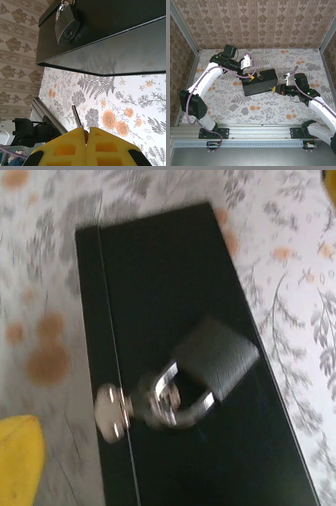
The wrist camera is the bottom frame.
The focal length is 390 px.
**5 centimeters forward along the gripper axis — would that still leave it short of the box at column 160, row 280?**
yes

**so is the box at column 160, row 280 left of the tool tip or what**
yes

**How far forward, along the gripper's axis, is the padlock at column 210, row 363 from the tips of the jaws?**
6.9 centimeters

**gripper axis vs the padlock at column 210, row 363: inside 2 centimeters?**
no

